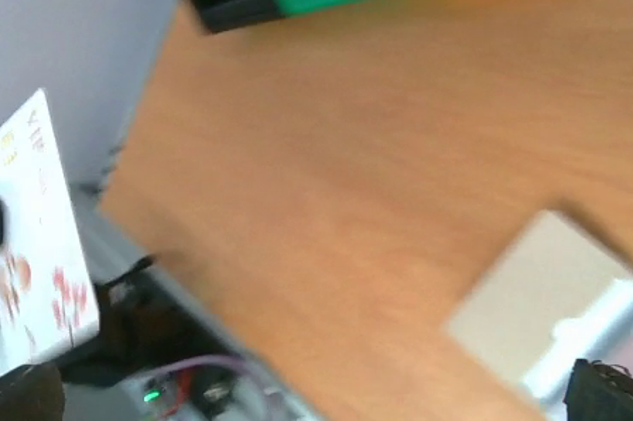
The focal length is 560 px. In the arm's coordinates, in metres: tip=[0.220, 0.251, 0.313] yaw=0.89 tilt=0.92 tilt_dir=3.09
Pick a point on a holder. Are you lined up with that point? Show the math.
Holder: pixel (568, 293)
Where the gripper would land if lowered vertically: (625, 354)
Offset right in the picture ≈ -0.026 m
Offset up in the picture ≈ 0.035 m
Picture right, in the arm's axes = (cos(yaw), sin(yaw)) = (cos(0.89), sin(0.89)) = (0.629, 0.777)
Picture up, in the arm's axes = (-sin(yaw), cos(yaw)) = (-0.777, 0.629)
Move = offset right × picture right + offset up × picture up = -0.026 × (0.629, 0.777) + 0.035 × (-0.777, 0.629) = (-0.044, 0.002) m
New position = tip + move = (0.220, 0.251) + (-0.044, 0.002) = (0.176, 0.253) m
Length of the move = √((-0.044)² + 0.002²) = 0.044 m
Lined up (within 0.02 m)? 0.044 ≥ 0.02, so no
